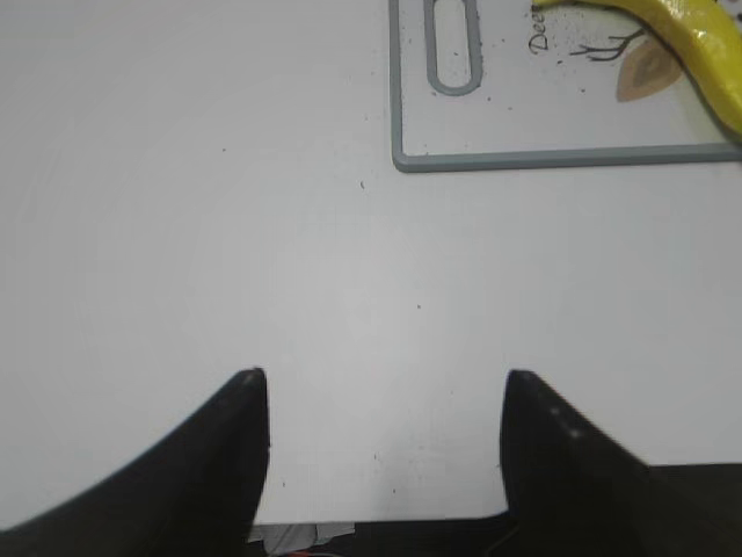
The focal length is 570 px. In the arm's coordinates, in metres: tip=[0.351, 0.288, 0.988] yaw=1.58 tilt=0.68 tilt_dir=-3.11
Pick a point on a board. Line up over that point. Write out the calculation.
Board: at (557, 157)
Spot straight below the gripper: (384, 437)
Error right in the image ≈ 0.117 m
Error up in the image ≈ 0.183 m
Image right, in the arm's axes = (cos(yaw), sin(yaw)) = (cos(1.58), sin(1.58)) = (-0.009, 1.000)
Image up, in the arm's axes = (-sin(yaw), cos(yaw)) = (-1.000, -0.009)
Move = error right * image right + error up * image up = 0.117 * (-0.009, 1.000) + 0.183 * (-1.000, -0.009) = (-0.184, 0.115) m
Goal = tip + move = (0.351, 0.288) + (-0.184, 0.115) = (0.167, 0.403) m
Distance to move = sqrt((-0.184)^2 + 0.115^2) = 0.217 m
Lined up already (within 0.02 m)? 0.217 >= 0.02, so no
